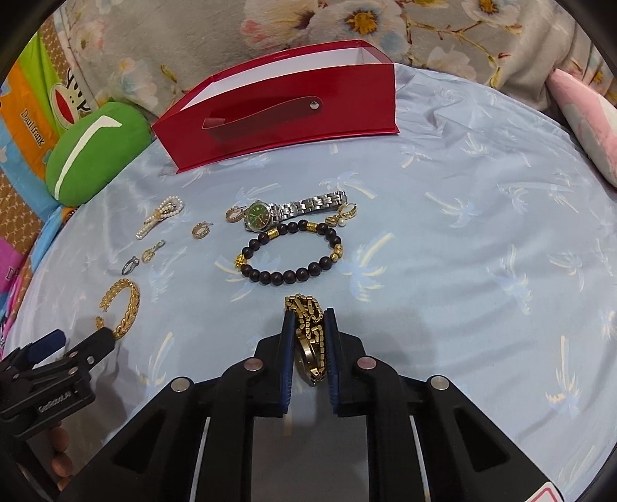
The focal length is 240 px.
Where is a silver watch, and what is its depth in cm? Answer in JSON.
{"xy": [262, 215], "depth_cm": 18.1}
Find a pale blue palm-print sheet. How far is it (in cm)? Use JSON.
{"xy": [476, 270], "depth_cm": 12.8}
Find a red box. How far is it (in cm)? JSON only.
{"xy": [335, 89], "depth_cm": 21.3}
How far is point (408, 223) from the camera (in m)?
0.164
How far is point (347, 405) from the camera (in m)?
0.060
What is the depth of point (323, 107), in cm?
23.4
